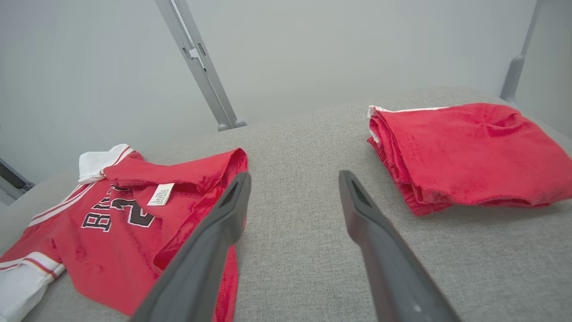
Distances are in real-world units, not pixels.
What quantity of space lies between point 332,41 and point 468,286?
65.5 cm

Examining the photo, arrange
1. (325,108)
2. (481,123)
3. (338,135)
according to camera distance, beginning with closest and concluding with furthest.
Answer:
(481,123) < (338,135) < (325,108)

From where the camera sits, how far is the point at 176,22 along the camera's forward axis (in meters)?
0.62

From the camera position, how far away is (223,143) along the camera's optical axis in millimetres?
411

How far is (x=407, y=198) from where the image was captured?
0.644ft

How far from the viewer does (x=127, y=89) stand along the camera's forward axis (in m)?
0.74

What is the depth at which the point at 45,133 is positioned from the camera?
831 millimetres

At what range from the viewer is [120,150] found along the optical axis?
46.1 cm

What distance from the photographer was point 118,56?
2.211 ft

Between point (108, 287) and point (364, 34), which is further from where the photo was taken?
point (364, 34)

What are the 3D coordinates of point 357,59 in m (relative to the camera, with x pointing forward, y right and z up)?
(0.673, 0.221, 0.306)

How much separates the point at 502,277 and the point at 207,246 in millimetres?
210

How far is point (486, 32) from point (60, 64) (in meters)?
1.34

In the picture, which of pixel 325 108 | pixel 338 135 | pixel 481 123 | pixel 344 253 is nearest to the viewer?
pixel 344 253

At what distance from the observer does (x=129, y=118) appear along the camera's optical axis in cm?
80.2

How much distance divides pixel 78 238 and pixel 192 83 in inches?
22.51

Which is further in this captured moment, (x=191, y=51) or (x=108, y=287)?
(x=191, y=51)

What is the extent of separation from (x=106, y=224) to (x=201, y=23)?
576 millimetres

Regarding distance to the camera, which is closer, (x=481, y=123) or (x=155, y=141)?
(x=481, y=123)

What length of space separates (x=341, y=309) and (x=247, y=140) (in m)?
0.30

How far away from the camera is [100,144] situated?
867 mm

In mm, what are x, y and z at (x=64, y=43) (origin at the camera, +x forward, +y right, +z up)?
(646, -688, 362)

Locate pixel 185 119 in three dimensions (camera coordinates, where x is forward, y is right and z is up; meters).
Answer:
(0.806, -0.367, 0.148)
